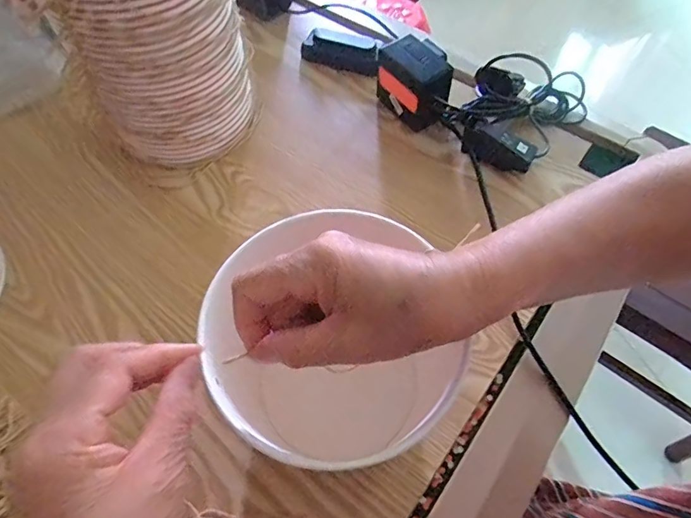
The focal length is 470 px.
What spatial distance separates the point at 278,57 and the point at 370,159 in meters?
0.22

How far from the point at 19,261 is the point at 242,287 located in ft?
1.12

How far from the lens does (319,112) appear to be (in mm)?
567

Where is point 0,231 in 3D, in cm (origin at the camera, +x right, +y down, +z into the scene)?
(-34.8, -2.8, 47.1)

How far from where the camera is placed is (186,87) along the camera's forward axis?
17.46 inches

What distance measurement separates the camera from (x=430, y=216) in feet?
1.58

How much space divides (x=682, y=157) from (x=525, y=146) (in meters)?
0.24

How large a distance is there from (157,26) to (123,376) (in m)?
0.31

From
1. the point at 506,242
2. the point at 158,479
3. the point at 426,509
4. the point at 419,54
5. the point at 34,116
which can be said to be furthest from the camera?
the point at 34,116

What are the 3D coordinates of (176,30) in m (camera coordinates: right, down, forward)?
(-0.144, -0.194, 0.395)

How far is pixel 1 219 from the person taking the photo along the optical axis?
1.574 ft

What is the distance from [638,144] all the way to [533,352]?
1.005 ft

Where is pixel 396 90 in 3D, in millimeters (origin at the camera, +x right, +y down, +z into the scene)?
(57, -191, 526)

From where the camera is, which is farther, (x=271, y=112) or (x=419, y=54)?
(x=271, y=112)

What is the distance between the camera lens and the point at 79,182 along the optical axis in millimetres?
507

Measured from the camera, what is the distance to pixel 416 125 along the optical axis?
1.754 ft

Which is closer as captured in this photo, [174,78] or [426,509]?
[426,509]

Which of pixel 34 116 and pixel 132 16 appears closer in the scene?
pixel 132 16

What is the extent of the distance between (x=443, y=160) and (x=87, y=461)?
0.45 metres

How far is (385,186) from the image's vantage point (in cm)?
50.6

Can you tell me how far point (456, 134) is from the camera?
1.671ft

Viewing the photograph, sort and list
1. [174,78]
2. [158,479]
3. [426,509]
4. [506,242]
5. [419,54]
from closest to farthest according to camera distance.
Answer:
[158,479], [506,242], [426,509], [174,78], [419,54]

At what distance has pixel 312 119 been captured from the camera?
1.834ft
